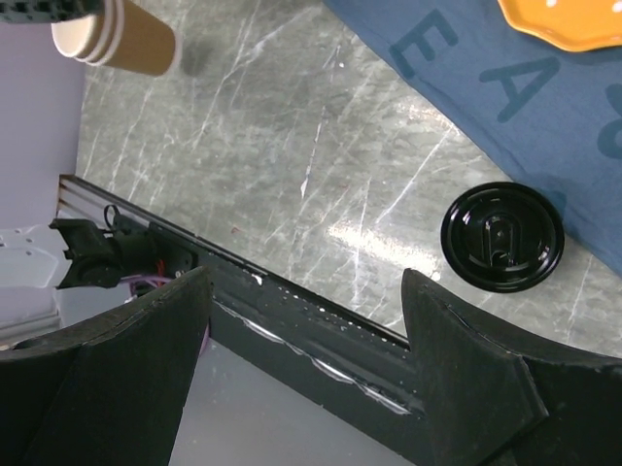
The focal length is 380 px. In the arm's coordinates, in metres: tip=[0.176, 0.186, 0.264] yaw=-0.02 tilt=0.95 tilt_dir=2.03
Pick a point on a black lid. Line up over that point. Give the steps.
Black lid: at (501, 232)
Spot straight below the gripper: (448, 238)
Gap right in the picture ≈ 0.040 m
Gap up in the picture ≈ 0.006 m
Picture right, in the arm's axes = (cos(yaw), sin(yaw)) = (cos(-0.02), sin(-0.02)) = (1.000, -0.020)
Picture up, in the arm's axes = (-sin(yaw), cos(yaw)) = (0.020, 1.000)
Move = gap right × picture right + gap up × picture up = 0.040 × (1.000, -0.020) + 0.006 × (0.020, 1.000) = (0.040, 0.005) m
Target = tip + move = (0.176, 0.186) + (0.040, 0.005) = (0.216, 0.191) m
Distance to move = √(0.040² + 0.005²) = 0.040 m
Lined up to begin with (within 0.02 m)? 0.040 ≥ 0.02, so no
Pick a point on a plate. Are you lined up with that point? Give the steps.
Plate: at (573, 24)
Spot straight below the gripper: (448, 238)
Gap right in the picture ≈ 0.086 m
Gap up in the picture ≈ 0.170 m
Picture right, in the arm's axes = (cos(yaw), sin(yaw)) = (cos(-0.02), sin(-0.02)) = (1.000, -0.020)
Picture up, in the arm's axes = (-sin(yaw), cos(yaw)) = (0.020, 1.000)
Move = gap right × picture right + gap up × picture up = 0.086 × (1.000, -0.020) + 0.170 × (0.020, 1.000) = (0.089, 0.168) m
Target = tip + move = (0.176, 0.186) + (0.089, 0.168) = (0.265, 0.354) m
Distance to move = √(0.089² + 0.168²) = 0.190 m
Lined up (within 0.02 m)? 0.190 ≥ 0.02, so no
